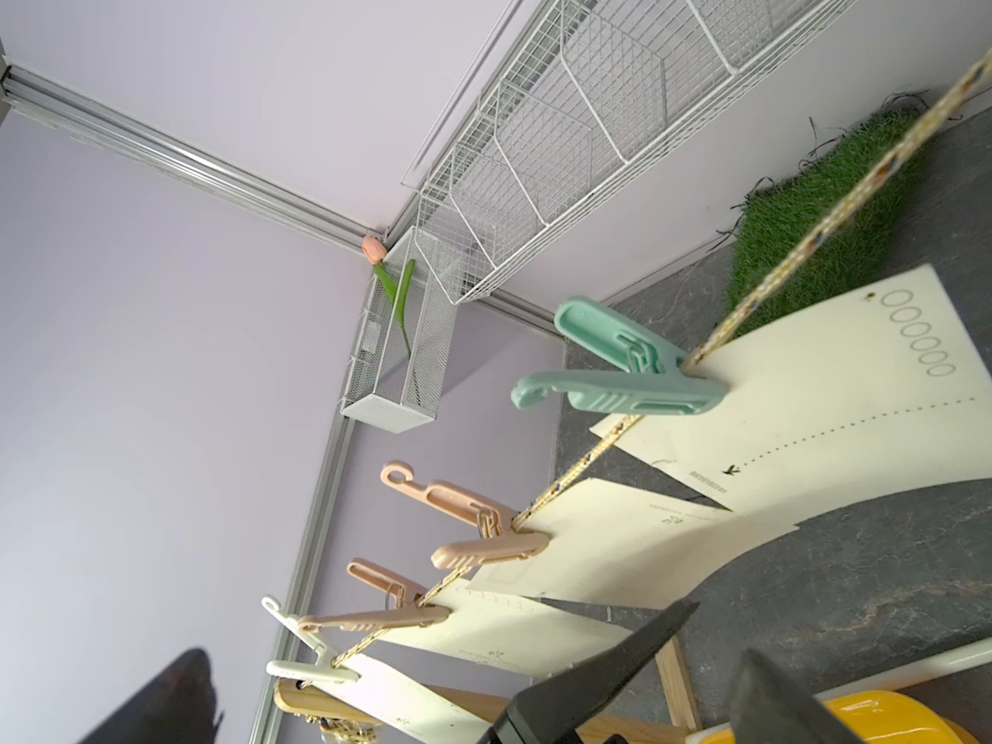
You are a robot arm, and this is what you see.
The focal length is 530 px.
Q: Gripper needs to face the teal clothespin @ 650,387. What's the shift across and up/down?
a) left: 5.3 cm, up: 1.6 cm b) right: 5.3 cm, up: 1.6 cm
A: b
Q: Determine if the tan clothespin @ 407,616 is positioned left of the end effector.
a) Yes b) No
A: a
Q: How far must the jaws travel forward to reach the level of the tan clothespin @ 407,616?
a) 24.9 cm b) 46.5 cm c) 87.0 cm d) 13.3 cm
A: d
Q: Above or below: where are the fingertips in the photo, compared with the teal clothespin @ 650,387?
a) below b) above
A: a
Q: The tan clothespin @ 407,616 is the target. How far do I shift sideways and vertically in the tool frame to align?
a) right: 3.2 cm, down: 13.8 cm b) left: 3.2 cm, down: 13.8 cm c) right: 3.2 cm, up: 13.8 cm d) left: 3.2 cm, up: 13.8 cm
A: b
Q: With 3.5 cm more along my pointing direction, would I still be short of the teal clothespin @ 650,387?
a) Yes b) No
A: a
